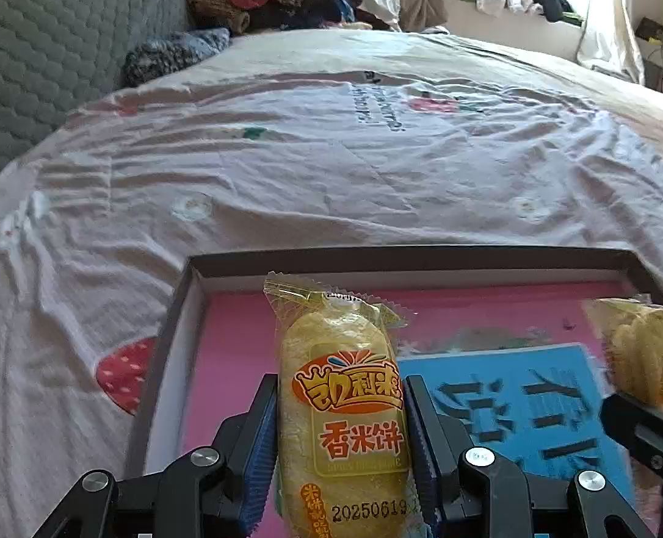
(1) What is the true 3D distance from the shallow pink-bottomed box seen at (401, 259) to pixel (63, 319) (cm)? Tell me briefly.
Solution: Roughly 22.6 cm.
(2) What is the true 3D distance from the yellow rice-cake packet seen at (343, 419) to pixel (223, 131) (cm)? Tell me briefly.
Solution: Roughly 37.0 cm.
(3) What is the true 3D distance from pixel (230, 260) to the bed sheet seen at (353, 175) (cm)? Tell me briefly.
Solution: Roughly 14.3 cm.
(4) What is the true 3D distance from pixel (193, 288) to pixel (408, 435) (cm)? Tell me briefly.
Solution: Roughly 15.2 cm.
(5) What is the true 3D distance from pixel (408, 441) to pixel (192, 491) (cm)? Tell me briefly.
Solution: Roughly 5.9 cm.
(6) Work out how far the shallow pink-bottomed box seen at (401, 259) is from the camera's viewpoint. Measure in cm. Tell me briefly.
Solution: Somewhere near 21.5 cm.
